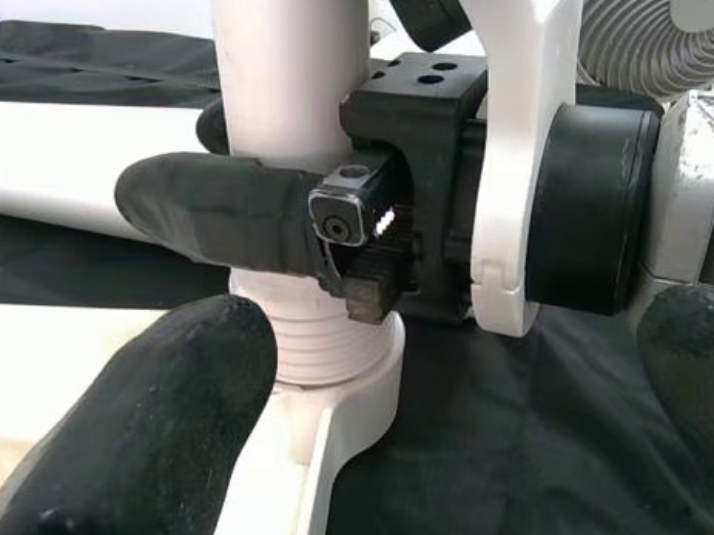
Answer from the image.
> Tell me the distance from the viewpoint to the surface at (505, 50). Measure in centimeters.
Estimated at 11.0 cm.
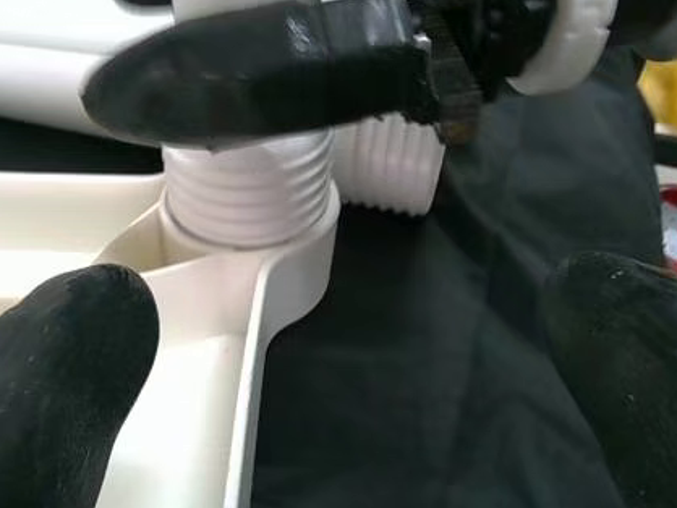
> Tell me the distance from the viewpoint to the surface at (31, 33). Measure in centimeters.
Estimated at 29.9 cm.
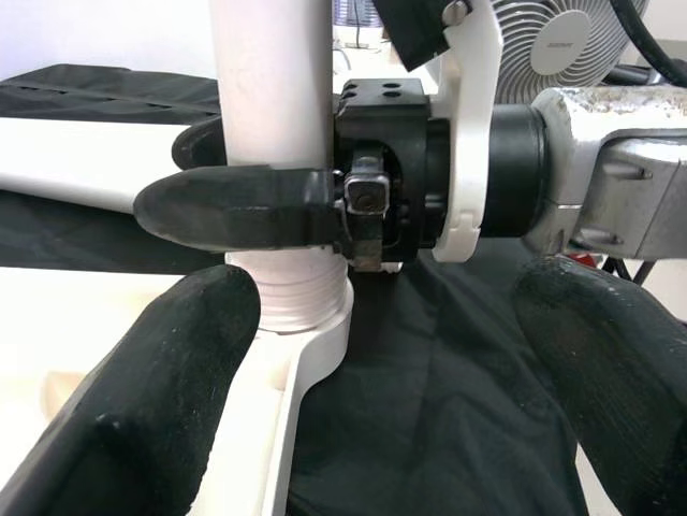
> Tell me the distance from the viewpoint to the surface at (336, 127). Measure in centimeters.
Estimated at 13.5 cm.
